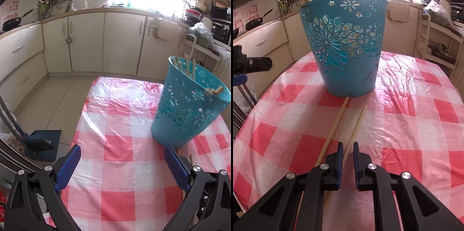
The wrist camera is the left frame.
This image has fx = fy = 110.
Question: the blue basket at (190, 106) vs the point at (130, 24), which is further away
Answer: The point at (130, 24)

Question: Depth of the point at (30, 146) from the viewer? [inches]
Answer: 16.8in

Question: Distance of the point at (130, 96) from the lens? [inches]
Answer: 12.2in

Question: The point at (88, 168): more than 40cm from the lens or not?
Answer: No

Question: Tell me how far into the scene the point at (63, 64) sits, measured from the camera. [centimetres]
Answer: 105.8cm

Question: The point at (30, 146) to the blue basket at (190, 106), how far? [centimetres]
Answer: 65.2cm

